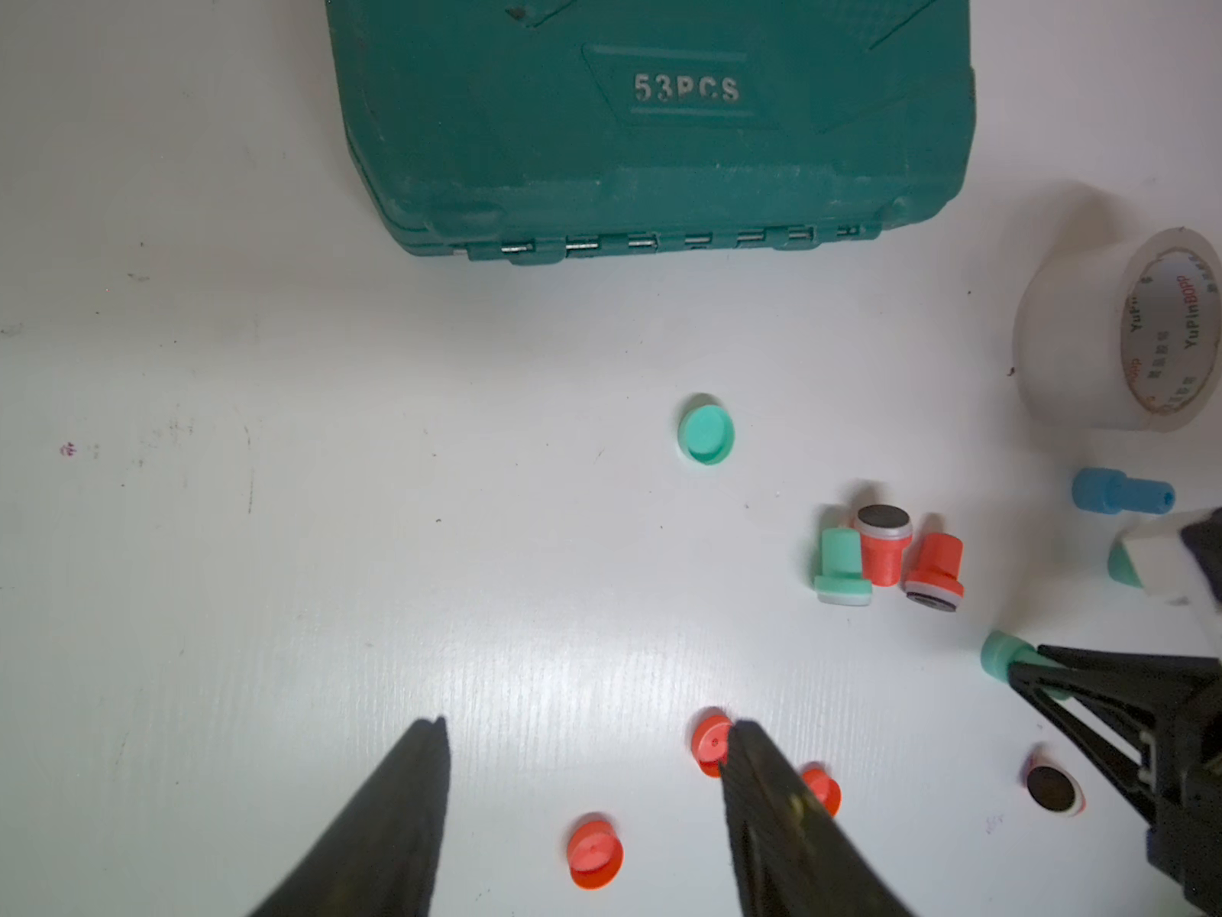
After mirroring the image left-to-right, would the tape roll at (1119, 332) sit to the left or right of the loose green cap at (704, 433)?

Left.

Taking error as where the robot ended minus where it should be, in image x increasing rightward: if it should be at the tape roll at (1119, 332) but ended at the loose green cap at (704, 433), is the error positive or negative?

Negative.

